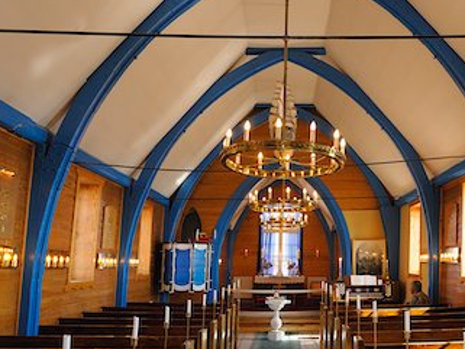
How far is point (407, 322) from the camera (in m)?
3.635
